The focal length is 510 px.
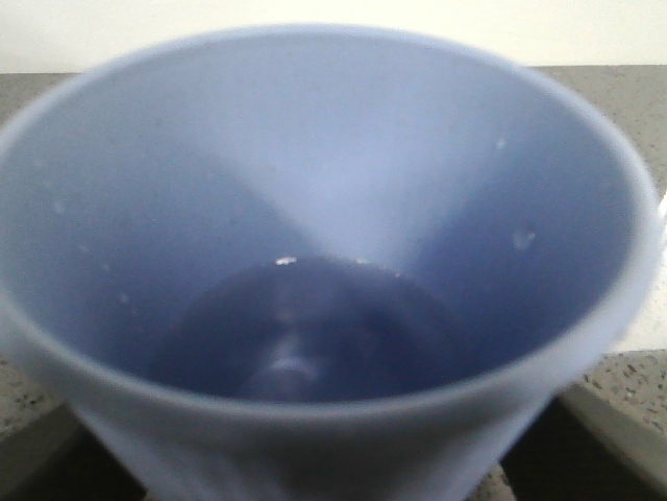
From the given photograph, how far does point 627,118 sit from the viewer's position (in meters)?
0.299

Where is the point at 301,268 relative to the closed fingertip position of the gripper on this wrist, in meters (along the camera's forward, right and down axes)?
(0.003, -0.010, -0.025)

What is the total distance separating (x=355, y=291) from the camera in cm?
12.1

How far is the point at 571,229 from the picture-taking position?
0.240 ft

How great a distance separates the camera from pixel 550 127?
0.077 m

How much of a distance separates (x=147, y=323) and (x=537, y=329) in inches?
2.65

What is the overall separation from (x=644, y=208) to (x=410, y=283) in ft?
0.186

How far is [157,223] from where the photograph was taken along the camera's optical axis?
0.090 meters

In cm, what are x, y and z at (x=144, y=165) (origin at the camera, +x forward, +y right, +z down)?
(8.5, -3.1, -1.2)

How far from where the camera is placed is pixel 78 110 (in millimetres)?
76

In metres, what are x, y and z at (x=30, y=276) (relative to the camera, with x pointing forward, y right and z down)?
(0.068, -0.039, 0.005)

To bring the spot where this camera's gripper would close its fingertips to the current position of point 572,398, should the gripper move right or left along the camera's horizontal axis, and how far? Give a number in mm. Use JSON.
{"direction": "right", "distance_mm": 38}

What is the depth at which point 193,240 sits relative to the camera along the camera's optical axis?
0.098 meters

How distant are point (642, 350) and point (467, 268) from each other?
0.119m

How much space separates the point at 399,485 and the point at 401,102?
0.195 feet

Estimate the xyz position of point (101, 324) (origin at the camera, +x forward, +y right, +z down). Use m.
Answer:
(0.082, -0.036, 0.014)

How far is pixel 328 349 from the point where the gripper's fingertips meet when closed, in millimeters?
8

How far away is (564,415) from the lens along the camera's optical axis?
0.266ft

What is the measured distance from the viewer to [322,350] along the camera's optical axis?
0.393 ft

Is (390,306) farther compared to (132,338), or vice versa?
(390,306)

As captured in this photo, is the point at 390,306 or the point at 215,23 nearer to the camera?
the point at 390,306

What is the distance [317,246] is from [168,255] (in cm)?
3.2

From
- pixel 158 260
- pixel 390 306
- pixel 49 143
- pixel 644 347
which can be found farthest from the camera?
pixel 644 347

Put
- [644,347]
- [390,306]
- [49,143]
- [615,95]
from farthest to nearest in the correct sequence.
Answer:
[615,95] > [644,347] > [390,306] > [49,143]

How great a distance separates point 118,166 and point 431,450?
6.2 cm

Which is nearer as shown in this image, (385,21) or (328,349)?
(328,349)

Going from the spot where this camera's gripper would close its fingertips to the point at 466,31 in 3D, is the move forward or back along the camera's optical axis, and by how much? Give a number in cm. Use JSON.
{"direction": "forward", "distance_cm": 22.2}
